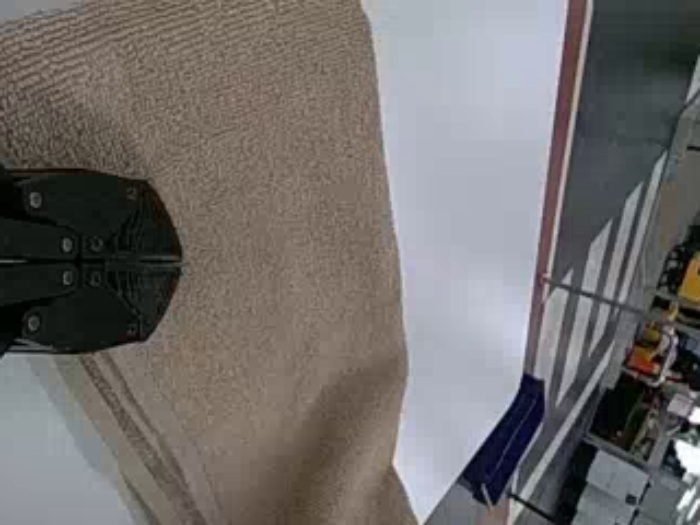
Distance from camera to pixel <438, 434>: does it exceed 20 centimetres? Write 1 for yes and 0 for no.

1

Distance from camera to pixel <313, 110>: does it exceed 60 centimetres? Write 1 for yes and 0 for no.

0

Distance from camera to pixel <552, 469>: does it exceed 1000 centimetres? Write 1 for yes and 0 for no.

0

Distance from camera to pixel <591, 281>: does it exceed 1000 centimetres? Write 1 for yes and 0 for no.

0

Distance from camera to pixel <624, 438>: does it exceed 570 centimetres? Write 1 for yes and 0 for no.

1

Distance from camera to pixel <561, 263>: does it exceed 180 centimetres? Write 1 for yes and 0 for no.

1

